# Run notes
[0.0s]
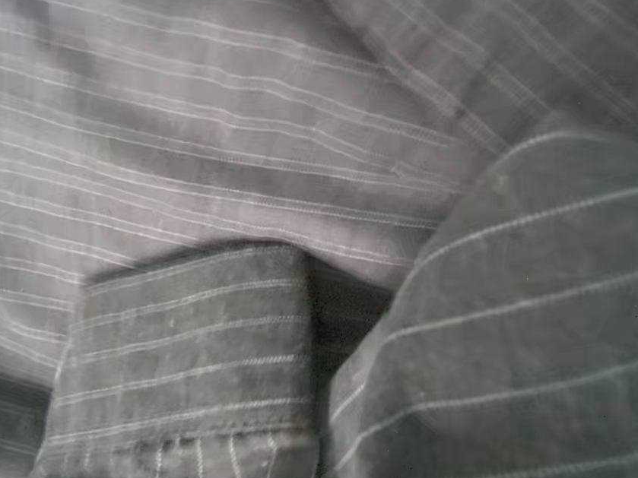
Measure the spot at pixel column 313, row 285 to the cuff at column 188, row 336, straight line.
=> 40 mm
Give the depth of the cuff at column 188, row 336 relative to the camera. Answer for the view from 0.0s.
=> 161 mm
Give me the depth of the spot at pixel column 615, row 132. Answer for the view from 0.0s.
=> 125 mm
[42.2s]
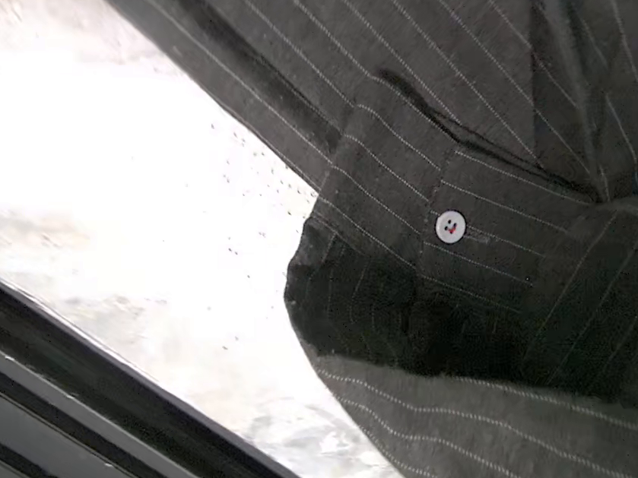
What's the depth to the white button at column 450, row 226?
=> 191 mm
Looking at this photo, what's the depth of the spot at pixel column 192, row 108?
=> 201 mm
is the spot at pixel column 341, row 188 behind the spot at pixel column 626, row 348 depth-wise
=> yes
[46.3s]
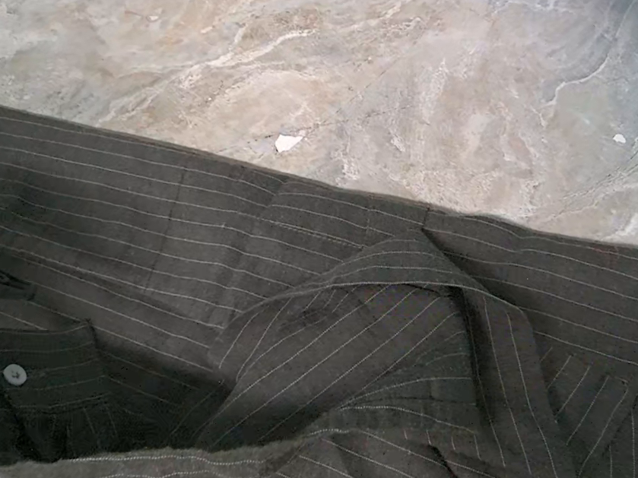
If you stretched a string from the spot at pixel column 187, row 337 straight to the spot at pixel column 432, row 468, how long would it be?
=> 162 mm
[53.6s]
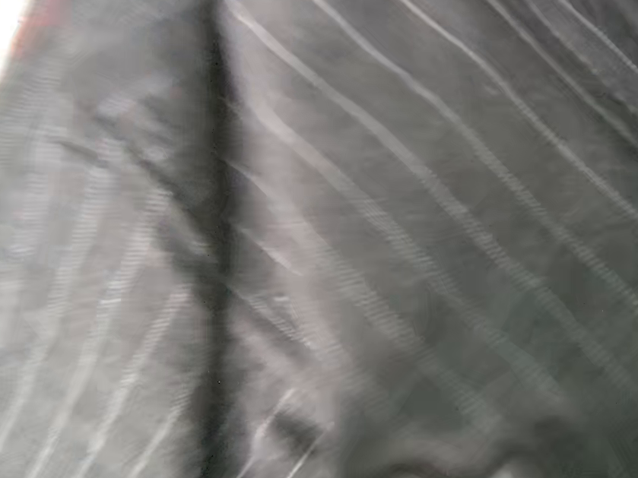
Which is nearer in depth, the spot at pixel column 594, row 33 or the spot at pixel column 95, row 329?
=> the spot at pixel column 594, row 33
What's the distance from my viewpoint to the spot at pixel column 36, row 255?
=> 140 mm
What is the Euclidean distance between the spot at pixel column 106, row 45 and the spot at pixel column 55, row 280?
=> 56 mm
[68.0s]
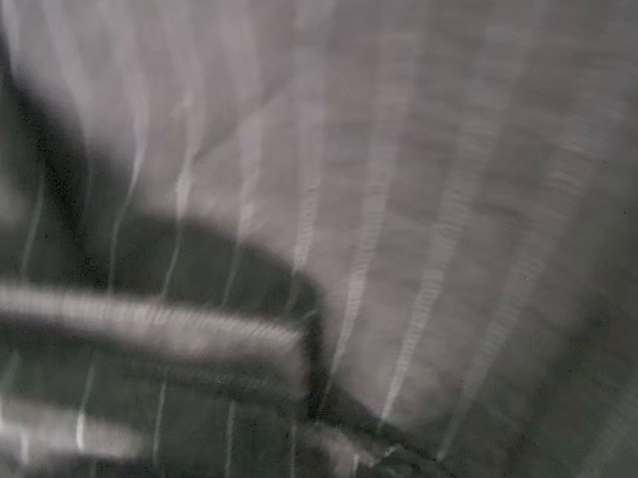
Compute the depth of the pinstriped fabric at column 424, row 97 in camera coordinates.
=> 76 mm
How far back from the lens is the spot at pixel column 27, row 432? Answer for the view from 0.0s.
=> 208 mm
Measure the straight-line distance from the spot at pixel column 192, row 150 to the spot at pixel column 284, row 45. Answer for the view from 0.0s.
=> 43 mm
